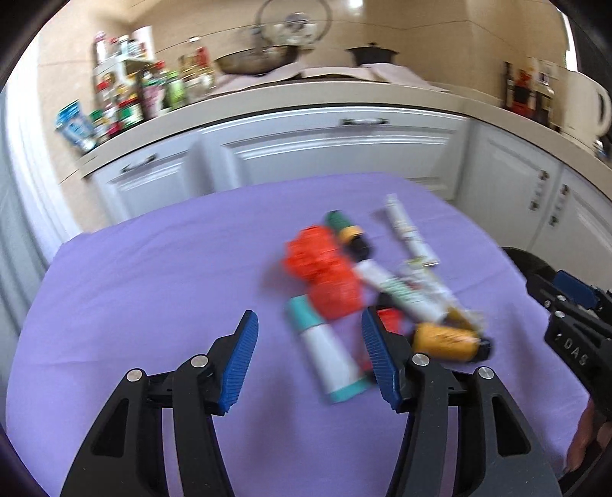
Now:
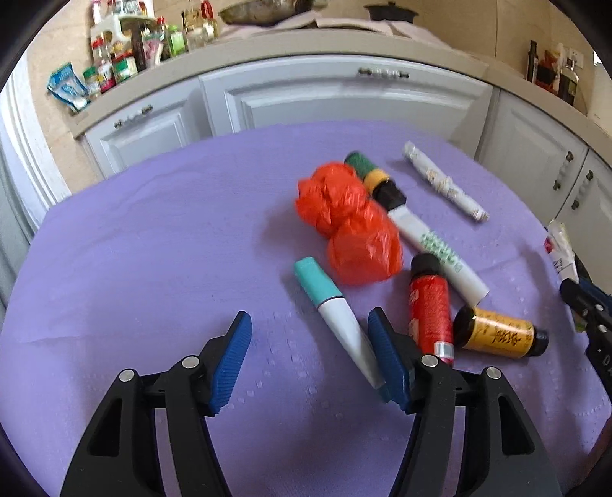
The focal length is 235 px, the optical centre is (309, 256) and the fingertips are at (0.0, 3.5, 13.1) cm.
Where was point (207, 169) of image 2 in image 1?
[210, 224]
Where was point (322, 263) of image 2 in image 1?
[307, 301]
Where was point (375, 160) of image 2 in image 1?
[353, 215]
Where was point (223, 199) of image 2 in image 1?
[226, 253]
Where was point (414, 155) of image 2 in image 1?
[388, 206]
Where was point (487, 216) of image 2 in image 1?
[437, 261]
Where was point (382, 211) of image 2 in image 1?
[351, 265]
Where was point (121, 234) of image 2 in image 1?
[135, 277]
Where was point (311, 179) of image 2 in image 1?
[295, 240]
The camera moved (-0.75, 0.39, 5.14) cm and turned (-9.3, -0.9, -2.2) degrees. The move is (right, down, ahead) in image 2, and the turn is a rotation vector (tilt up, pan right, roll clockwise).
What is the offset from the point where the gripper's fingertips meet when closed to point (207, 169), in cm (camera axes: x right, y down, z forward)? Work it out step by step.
Same point in image 1: (210, 224)
Lens distortion: too large to triangulate
Estimated depth: about 24.5 cm
Right of the camera: about -12.0 cm
Down from the camera: about -10.3 cm
From the fingertips = (right, down, depth) - fingertips = (-12.0, -10.3, 24.5) - (0.0, 3.5, 13.1) = (-12.0, -13.8, 11.4) cm
Between the fingers? no
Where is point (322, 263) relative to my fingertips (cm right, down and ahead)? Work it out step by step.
Same point in image 1: (307, 301)
Lens distortion: small
Without the rotation = (307, 301) rotated by (9.3, 0.9, 2.2) degrees = (310, 262)
Shift in x = 310 - 322 = -12 px
Pixels from centre = 310 - 309 = 1 px
Depth = (focal length * move right - pixels from centre * move ahead) / shift = (235 * (-0.75) - 1 * 5.14) / (-12) = (-176.25 - 5.14) / (-12) = -181.39 / (-12) = 15.1 cm
Right of the camera = (x - centre x) * depth / focal length = (322 - 309) * 15.1 / 235 = 0.8 cm
Down from the camera = (y - centre y) * depth / focal length = (263 - 256) * 15.1 / 235 = 0.4 cm
From the fingertips = (right, down, depth) - fingertips = (0.8, 0.4, 15.1) - (0.0, 3.5, 13.1) = (0.8, -3.1, 2.0) cm
Between the fingers? no
